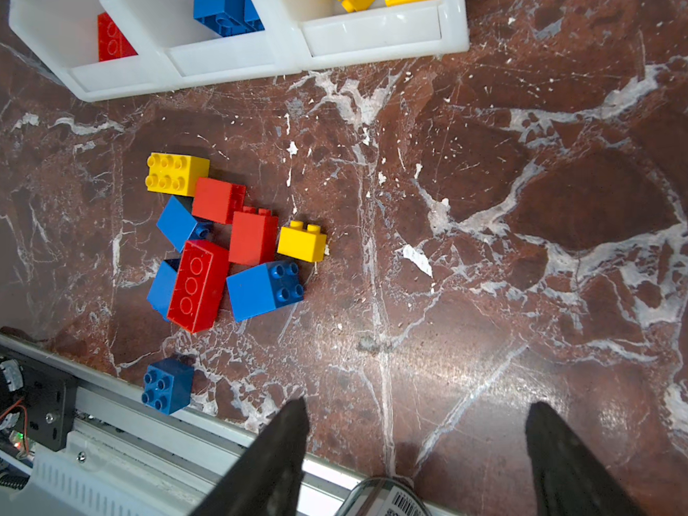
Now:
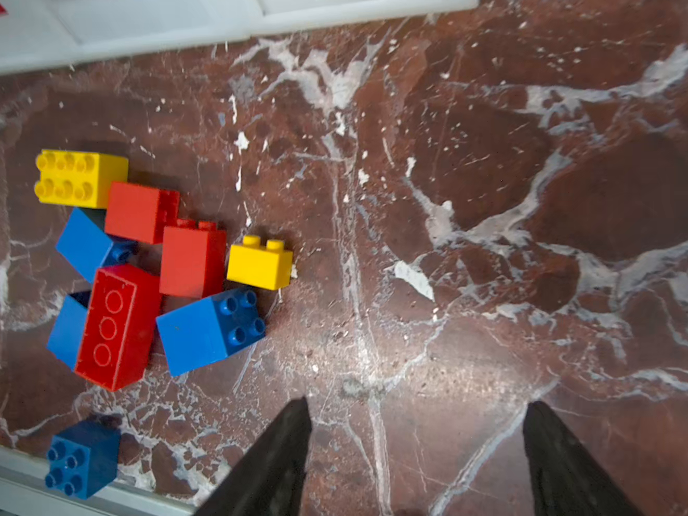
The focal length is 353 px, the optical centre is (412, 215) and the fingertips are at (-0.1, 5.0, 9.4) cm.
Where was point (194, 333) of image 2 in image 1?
[253, 290]
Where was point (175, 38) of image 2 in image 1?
[248, 72]
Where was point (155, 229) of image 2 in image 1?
[227, 213]
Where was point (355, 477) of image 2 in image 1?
[366, 414]
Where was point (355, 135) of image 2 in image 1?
[377, 145]
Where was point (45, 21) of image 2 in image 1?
[161, 60]
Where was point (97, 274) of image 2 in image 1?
[186, 244]
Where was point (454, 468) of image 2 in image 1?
[443, 411]
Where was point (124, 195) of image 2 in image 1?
[206, 187]
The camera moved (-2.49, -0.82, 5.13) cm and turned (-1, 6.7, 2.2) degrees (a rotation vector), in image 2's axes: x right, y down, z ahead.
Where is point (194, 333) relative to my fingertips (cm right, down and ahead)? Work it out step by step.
In image 1: (253, 290)
Lens distortion: small
Without the rotation = (253, 290) rotated by (1, -6.7, -2.2) degrees = (204, 295)
Shift in y = 295 − 333 = -38 px
Pixels from centre = 295 − 215 = 80 px
Depth = (focal length × move down − pixels from centre × move ahead) ÷ shift = (353 × (-0.82) − 80 × 5.13) ÷ (-38) = (-289.46 − 410.4) ÷ (-38) = -699.86 ÷ (-38) = 18.4 cm
Right of the camera ≈ -11.4 cm
Down from the camera ≈ 5.8 cm
From the fingertips = (right, down, depth) − fingertips = (-11.4, 5.8, 18.4) − (-0.1, 5.0, 9.4) = (-11.3, 0.8, 9.0) cm
Is that point where the fingertips would close? no
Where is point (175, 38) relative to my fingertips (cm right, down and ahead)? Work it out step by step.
In image 1: (248, 72)
Lens distortion: small
Without the rotation = (248, 72) rotated by (1, -6.7, -2.2) degrees = (187, 63)
Shift in y = 63 − 38 = 25 px
Pixels from centre = 63 − 215 = -152 px
Depth = (focal length × move down − pixels from centre × move ahead) ÷ shift = (353 × (-0.82) − (-152) × 5.13) ÷ 25 = (-289.46 − (-779.76)) ÷ 25 = 490.3 ÷ 25 = 19.6 cm
Right of the camera ≈ -13.2 cm
Down from the camera ≈ -9.2 cm
From the fingertips = (right, down, depth) − fingertips = (-13.2, -9.2, 19.6) − (-0.1, 5.0, 9.4) = (-13.1, -14.2, 10.2) cm
Is that point where the fingertips would close? no
